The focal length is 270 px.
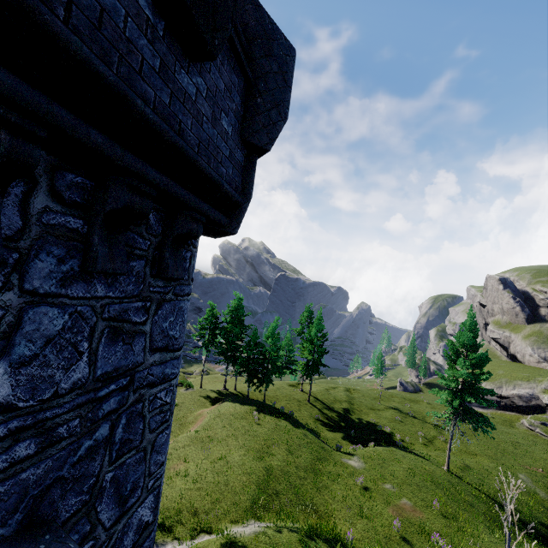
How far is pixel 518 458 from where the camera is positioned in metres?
31.2

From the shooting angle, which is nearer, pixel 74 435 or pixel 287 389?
pixel 74 435

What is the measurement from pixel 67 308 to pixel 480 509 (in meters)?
31.4

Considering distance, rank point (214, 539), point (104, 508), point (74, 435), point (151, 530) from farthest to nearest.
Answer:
point (214, 539) → point (151, 530) → point (104, 508) → point (74, 435)

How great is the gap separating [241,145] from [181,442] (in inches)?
1010

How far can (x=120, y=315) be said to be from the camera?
9.34ft

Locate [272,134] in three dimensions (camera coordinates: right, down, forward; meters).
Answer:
(-0.02, -2.18, 4.27)

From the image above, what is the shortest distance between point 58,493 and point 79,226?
7.71 feet

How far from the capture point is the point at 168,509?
15.6 m

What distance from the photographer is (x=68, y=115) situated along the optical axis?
1.68 metres

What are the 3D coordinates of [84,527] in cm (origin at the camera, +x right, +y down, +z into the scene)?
(-190, 254, 274)

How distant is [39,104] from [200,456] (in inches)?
979

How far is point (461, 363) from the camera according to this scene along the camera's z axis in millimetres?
25094

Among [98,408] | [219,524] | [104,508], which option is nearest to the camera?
[98,408]

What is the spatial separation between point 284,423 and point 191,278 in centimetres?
2764

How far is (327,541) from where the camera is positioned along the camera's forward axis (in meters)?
13.9

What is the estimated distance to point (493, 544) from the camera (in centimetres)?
1734

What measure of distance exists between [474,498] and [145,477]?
1156 inches

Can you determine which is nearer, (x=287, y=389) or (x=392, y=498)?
(x=392, y=498)

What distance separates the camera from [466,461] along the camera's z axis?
28.8m

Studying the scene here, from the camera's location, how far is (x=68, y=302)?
2.27 m

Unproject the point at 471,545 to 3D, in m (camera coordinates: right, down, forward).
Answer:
(12.04, 16.59, 16.72)

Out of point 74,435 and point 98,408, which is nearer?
point 74,435
